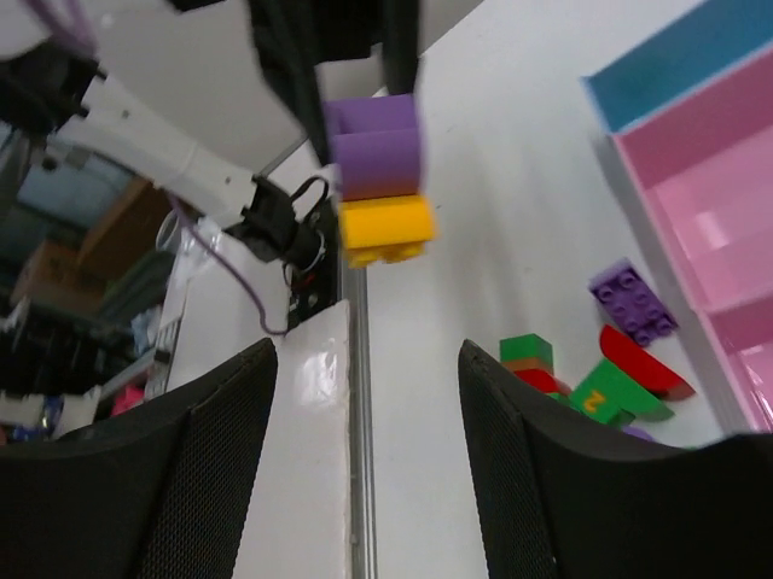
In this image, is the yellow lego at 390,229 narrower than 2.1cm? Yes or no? no
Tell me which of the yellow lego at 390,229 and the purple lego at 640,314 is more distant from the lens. purple lego
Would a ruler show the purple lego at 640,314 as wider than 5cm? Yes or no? no
